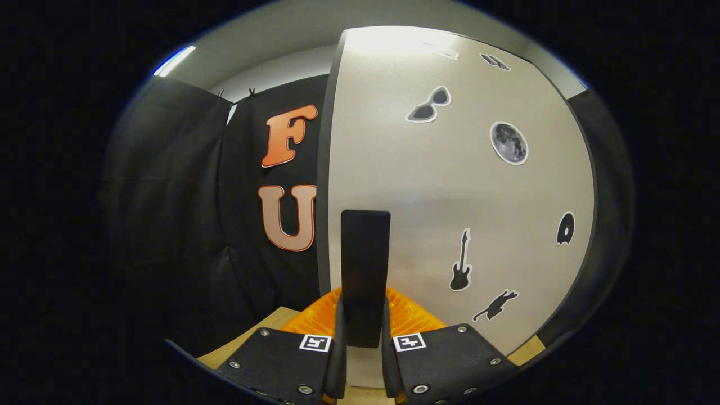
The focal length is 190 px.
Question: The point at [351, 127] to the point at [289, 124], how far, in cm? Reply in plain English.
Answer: The point at [351, 127] and the point at [289, 124] sit about 67 cm from each other.

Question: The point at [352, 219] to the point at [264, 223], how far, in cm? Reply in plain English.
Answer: The point at [352, 219] and the point at [264, 223] sit about 74 cm from each other.

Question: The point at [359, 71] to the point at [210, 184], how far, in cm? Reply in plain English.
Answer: The point at [359, 71] and the point at [210, 184] sit about 90 cm from each other.

